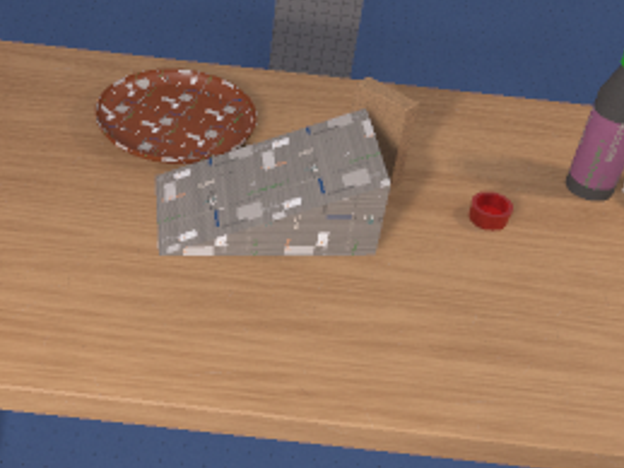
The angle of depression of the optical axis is 39°.
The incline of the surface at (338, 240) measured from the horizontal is 90°.
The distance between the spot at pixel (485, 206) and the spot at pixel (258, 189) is 233 millimetres.
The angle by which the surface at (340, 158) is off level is 22°.
